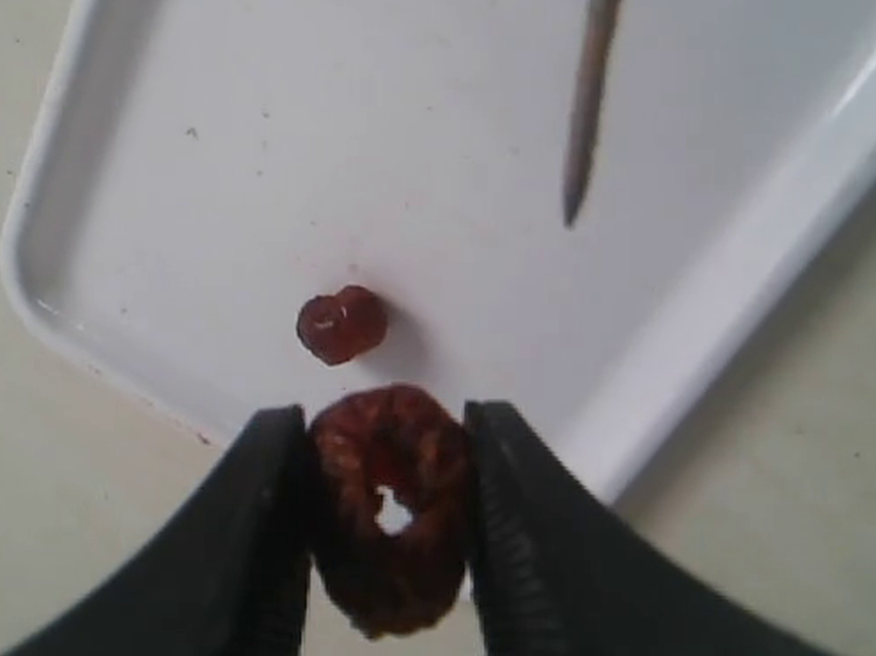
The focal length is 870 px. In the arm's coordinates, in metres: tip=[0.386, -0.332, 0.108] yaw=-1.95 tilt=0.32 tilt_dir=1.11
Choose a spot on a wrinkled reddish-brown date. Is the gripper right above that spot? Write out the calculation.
Wrinkled reddish-brown date: pixel (387, 437)
Spot straight below the gripper: (383, 469)
Offset right in the image: about 0.002 m
Offset up in the image: about 0.009 m
Image right, in the arm's axes = (cos(yaw), sin(yaw)) = (cos(-1.95), sin(-1.95)) = (-0.370, -0.929)
Image up, in the arm's axes = (-sin(yaw), cos(yaw)) = (0.929, -0.370)
Move = offset right * image right + offset up * image up = 0.002 * (-0.370, -0.929) + 0.009 * (0.929, -0.370) = (0.008, -0.005) m
Goal = tip + move = (0.386, -0.332) + (0.008, -0.005) = (0.394, -0.337) m
Distance to move = sqrt(0.008^2 + (-0.005)^2) = 0.009 m
Lined up (within 0.02 m)? 0.009 < 0.02, so yes
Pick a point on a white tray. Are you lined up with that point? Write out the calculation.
White tray: pixel (309, 91)
Spot straight below the gripper: (383, 469)
Offset right in the image: about -0.059 m
Offset up in the image: about 0.029 m
Image right, in the arm's axes = (cos(yaw), sin(yaw)) = (cos(-1.95), sin(-1.95)) = (-0.370, -0.929)
Image up, in the arm's axes = (-sin(yaw), cos(yaw)) = (0.929, -0.370)
Move = offset right * image right + offset up * image up = -0.059 * (-0.370, -0.929) + 0.029 * (0.929, -0.370) = (0.049, 0.044) m
Goal = tip + move = (0.386, -0.332) + (0.049, 0.044) = (0.435, -0.288) m
Distance to move = sqrt(0.049^2 + 0.044^2) = 0.066 m
Lined up (within 0.02 m)? 0.066 >= 0.02, so no
